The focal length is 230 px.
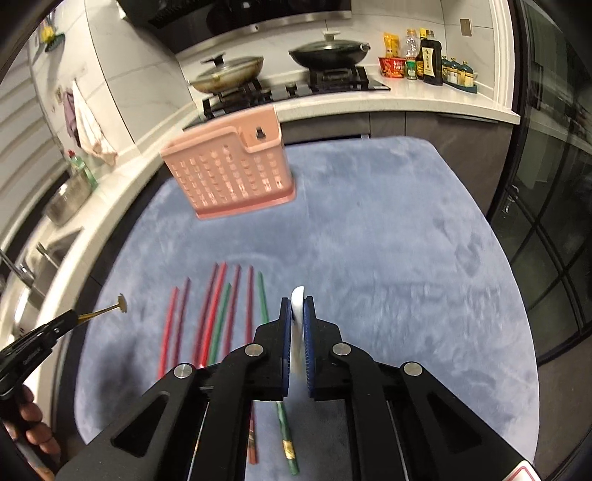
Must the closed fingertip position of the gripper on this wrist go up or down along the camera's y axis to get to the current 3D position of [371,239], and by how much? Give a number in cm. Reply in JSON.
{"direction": "up", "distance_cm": 4.9}

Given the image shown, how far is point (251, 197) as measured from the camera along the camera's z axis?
35.7cm

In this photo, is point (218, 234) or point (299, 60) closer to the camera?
point (218, 234)

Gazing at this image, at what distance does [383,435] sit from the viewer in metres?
0.040

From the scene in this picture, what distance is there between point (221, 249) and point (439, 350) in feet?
1.025

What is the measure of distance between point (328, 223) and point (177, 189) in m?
0.397

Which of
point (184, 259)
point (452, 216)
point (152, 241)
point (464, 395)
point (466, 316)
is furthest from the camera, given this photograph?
point (152, 241)

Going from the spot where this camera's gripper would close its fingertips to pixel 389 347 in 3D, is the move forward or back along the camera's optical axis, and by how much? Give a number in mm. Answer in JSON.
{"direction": "forward", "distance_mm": 69}

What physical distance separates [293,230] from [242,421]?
28.7 cm

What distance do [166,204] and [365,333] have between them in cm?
48.4

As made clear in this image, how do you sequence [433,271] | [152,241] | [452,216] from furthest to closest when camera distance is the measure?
[152,241] > [452,216] > [433,271]

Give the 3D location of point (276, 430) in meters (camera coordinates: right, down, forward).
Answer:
(-0.020, 0.173, 0.167)

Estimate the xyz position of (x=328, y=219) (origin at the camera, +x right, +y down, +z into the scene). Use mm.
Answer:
(43, -43, 324)

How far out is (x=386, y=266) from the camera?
25.7 centimetres

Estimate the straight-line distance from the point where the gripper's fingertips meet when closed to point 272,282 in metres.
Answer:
0.150

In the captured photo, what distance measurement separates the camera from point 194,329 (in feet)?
0.832

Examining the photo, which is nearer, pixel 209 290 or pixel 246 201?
pixel 209 290

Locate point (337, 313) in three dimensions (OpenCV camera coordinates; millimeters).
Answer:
(43, 69, 235)

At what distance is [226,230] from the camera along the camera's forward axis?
355mm

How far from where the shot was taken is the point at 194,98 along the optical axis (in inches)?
38.94

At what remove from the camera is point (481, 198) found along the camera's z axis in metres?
0.769

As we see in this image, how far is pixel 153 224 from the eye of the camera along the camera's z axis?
16.77 inches

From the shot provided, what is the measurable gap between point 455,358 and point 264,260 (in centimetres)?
25.7

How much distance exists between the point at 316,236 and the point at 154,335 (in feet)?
0.880

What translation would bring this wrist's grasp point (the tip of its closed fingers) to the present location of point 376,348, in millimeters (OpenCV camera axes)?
(76, 61, 72)

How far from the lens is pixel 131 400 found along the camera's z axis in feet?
0.639

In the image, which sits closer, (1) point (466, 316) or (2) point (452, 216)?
(1) point (466, 316)
